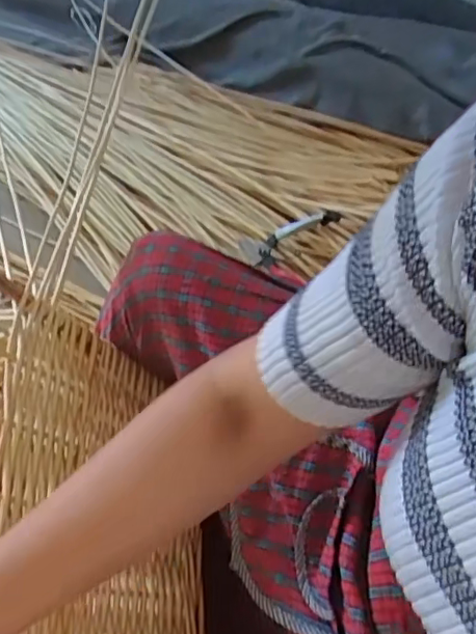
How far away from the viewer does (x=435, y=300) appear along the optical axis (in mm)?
270

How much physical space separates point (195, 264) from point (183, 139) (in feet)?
2.167

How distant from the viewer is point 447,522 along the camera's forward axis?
0.274 m

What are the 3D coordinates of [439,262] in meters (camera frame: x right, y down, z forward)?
(0.088, -0.024, 0.259)

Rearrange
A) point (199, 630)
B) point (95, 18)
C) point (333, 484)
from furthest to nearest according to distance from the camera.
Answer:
point (95, 18), point (199, 630), point (333, 484)

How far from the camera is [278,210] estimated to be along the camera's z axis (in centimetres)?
106.6

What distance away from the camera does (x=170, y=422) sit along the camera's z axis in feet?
1.256

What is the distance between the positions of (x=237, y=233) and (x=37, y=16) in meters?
0.910

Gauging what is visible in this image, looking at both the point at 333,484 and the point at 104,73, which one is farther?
the point at 104,73

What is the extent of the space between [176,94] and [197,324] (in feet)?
3.079

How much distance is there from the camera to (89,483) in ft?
1.229

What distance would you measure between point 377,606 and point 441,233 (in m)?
0.316

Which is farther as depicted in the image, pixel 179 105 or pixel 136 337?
pixel 179 105

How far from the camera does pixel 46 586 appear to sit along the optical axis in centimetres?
34.6

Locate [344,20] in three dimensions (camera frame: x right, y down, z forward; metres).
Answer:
(0.254, -0.709, 1.409)

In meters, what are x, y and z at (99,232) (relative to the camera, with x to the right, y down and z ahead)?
(-0.253, -0.154, 1.106)

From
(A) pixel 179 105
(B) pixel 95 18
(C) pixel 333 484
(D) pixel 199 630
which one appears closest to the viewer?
(C) pixel 333 484

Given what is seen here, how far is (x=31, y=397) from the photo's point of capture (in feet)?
1.845

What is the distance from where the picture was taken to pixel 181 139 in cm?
119.6

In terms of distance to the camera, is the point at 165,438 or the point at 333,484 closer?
the point at 165,438

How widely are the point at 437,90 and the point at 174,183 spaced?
0.615 metres

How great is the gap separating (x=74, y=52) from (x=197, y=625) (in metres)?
1.305

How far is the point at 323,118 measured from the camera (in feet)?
4.302
